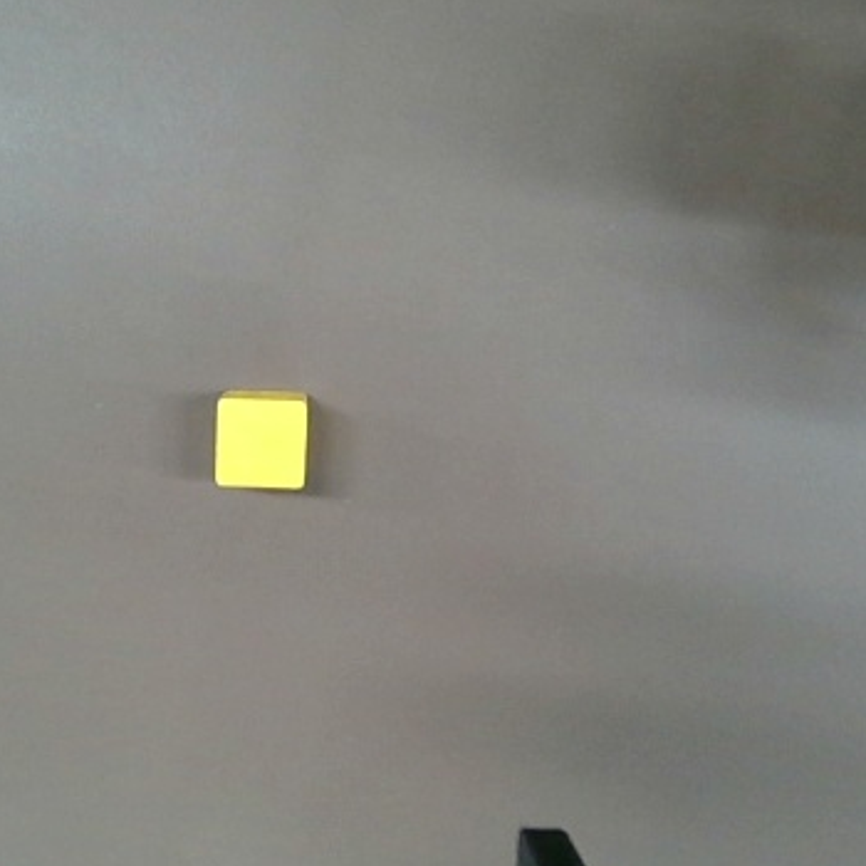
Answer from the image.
**I need the width of the block.**
5.4 centimeters

